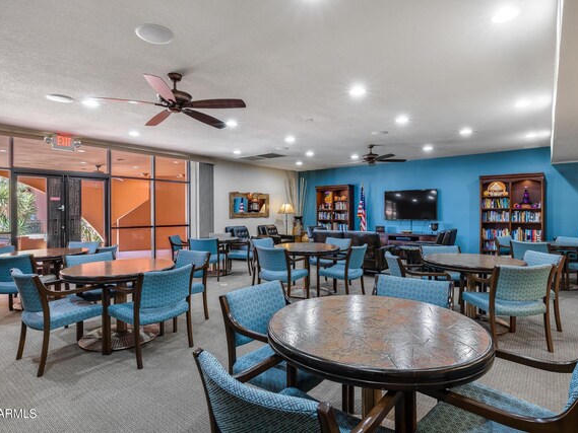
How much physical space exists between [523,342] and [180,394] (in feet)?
10.8

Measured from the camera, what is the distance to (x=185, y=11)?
7.81 ft

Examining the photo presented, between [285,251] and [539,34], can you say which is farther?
[285,251]

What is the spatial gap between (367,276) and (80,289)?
5.02 meters

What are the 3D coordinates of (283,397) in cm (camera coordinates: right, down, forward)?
(-1, 49, 89)

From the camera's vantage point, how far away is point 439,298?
2.23m

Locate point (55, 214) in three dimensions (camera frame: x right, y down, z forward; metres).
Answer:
(-4.43, -0.04, 6.23)

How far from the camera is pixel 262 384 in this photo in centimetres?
169

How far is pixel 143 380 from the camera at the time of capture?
2.58m

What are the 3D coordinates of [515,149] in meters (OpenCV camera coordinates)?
(5.22, -1.54, 7.52)

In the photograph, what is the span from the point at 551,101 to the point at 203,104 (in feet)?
14.4

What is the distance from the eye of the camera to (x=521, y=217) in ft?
24.1

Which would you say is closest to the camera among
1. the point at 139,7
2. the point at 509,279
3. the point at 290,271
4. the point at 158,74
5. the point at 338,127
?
the point at 139,7

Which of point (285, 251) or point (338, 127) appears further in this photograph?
point (338, 127)

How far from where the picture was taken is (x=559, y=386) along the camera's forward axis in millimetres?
2447

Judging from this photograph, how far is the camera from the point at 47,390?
2.43 metres

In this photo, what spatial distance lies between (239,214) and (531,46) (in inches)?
300

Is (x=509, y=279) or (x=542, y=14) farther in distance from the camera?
(x=509, y=279)

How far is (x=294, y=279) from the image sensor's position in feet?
14.6

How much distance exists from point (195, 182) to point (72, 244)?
3.54m

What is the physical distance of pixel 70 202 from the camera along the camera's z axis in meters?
6.41

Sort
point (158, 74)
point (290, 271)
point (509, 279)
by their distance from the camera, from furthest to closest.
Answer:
point (290, 271)
point (158, 74)
point (509, 279)

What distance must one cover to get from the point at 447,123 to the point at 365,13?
11.6 feet
